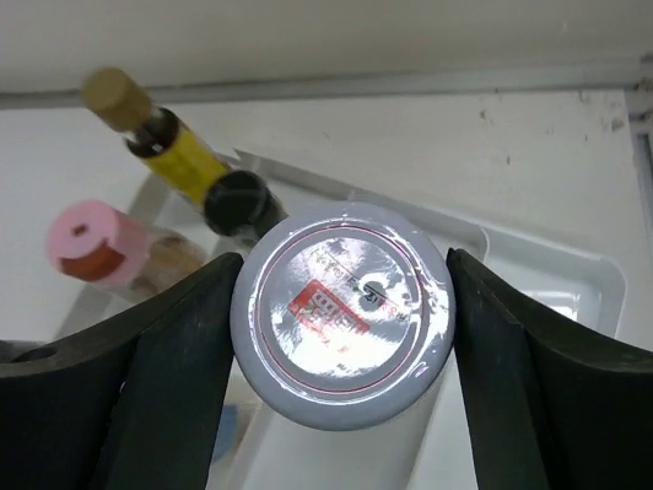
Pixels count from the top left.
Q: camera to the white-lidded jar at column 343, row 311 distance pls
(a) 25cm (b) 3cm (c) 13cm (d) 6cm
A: (c)
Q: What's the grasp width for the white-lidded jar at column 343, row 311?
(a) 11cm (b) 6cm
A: (b)
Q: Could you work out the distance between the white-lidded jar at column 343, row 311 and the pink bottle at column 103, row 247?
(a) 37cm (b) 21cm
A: (b)
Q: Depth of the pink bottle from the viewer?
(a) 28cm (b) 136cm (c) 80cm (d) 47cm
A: (a)
